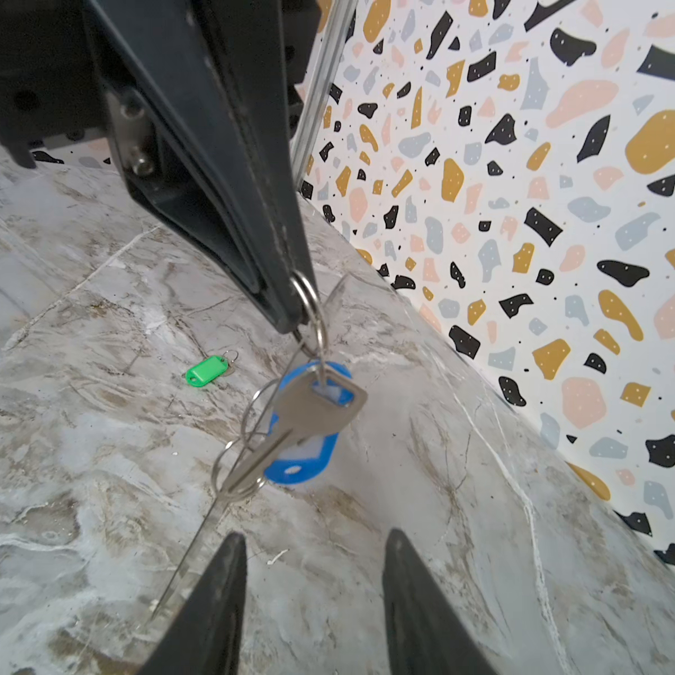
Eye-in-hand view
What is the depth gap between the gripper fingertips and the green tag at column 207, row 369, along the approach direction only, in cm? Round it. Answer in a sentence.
The approach-axis offset between the TCP and the green tag at column 207, row 369 is 26 centimeters.
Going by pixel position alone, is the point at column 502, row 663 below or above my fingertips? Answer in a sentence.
The point at column 502, row 663 appears below the fingertips in the 2D image.
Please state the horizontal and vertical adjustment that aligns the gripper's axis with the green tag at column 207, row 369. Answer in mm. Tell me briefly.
It's 104 millimeters to the left and 114 millimeters down.
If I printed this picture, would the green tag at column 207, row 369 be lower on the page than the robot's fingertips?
No.
